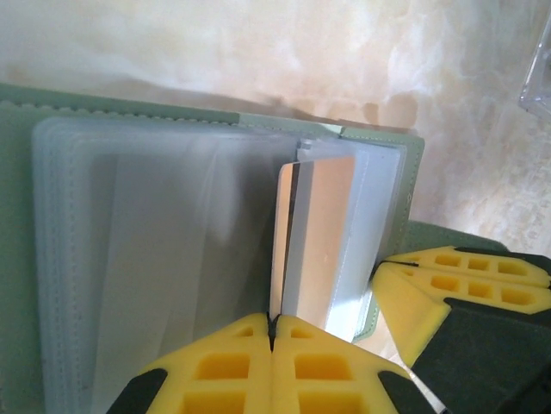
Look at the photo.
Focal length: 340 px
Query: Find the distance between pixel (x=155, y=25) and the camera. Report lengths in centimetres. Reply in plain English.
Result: Pixel (x=155, y=25) sits 7.2cm from the camera.
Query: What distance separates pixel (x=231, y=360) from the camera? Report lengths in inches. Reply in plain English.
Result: From the viewpoint of this photo, pixel (x=231, y=360) is 2.8in away.
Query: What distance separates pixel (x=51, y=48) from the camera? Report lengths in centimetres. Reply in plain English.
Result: Seen from the camera, pixel (x=51, y=48) lies at a depth of 6.2cm.
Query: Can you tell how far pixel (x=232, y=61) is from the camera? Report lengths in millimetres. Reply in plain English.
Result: Measured from the camera, pixel (x=232, y=61) is 86mm away.
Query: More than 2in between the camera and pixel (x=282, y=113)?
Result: yes
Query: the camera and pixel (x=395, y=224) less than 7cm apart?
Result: no
